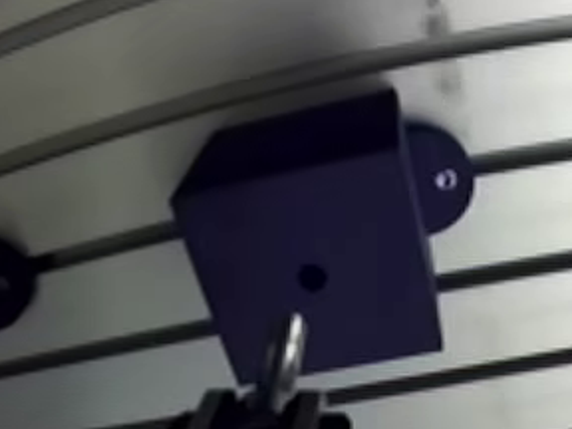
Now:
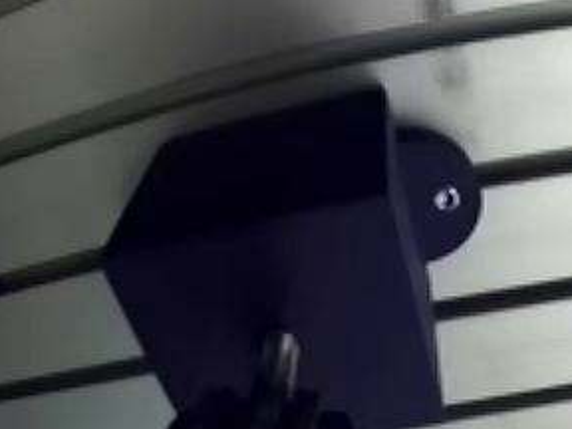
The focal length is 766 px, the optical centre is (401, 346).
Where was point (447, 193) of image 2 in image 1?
[446, 175]
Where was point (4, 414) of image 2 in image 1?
[51, 380]
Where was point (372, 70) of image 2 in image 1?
[385, 77]
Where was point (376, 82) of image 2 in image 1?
[389, 86]
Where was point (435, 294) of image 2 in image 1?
[436, 266]
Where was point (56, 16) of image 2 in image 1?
[127, 28]
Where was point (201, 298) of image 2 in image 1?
[251, 244]
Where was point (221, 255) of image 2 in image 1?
[269, 208]
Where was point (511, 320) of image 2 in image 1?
[499, 292]
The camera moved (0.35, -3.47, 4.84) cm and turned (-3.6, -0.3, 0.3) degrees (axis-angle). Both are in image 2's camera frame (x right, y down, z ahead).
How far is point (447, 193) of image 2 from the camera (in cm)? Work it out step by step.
Same point in image 1: (446, 175)
Lens distortion: small
With the camera's turn undone = (446, 175) rotated by (3.6, 0.3, -0.3) degrees = (450, 123)
Parallax in y = 123 - 193 = -70 px
Pixels from centre = 123 - 346 = -223 px
Depth = (focal length * move down - pixels from centre * move ahead) / parallax = (766 * (-3.47) - (-223) * 4.84) / (-70) = (-2658.02 - (-1079.32)) / (-70) = -1578.7 / (-70) = 22.6 cm
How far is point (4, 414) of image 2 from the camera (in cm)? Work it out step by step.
Same point in image 1: (51, 380)
Lens distortion: too large to triangulate
Estimated depth: about 30.7 cm
